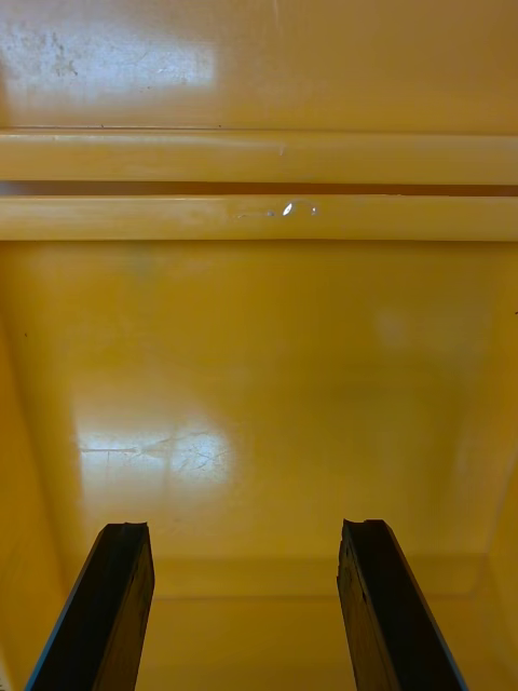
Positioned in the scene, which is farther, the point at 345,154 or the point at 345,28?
the point at 345,28

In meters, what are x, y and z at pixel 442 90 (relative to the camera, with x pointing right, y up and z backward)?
(0.086, 0.109, -0.186)

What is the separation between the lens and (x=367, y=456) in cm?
25.8

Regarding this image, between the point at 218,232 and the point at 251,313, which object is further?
the point at 251,313

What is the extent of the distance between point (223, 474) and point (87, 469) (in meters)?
0.08

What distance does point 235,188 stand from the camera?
14.2 centimetres

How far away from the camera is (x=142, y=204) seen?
141mm

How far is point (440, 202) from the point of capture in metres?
0.14

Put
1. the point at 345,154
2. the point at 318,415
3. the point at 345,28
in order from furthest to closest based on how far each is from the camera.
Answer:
1. the point at 318,415
2. the point at 345,28
3. the point at 345,154

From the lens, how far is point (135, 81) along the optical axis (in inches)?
7.18

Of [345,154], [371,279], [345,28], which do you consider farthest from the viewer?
[371,279]

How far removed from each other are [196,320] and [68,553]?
0.19 m

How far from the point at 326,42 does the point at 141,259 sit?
0.416 feet

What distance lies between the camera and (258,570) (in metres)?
0.29

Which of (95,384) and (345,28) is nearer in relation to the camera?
(345,28)

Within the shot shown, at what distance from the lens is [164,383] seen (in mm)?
237

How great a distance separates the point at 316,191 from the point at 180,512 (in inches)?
8.58

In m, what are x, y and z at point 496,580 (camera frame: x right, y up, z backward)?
(0.167, -0.165, -0.281)

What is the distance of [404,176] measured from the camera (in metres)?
0.14

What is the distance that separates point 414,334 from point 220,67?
0.527ft

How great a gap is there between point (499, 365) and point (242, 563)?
20.8 centimetres

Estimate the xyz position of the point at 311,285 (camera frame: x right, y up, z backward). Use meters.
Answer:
(0.032, 0.025, -0.218)

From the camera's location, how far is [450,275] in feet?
0.71
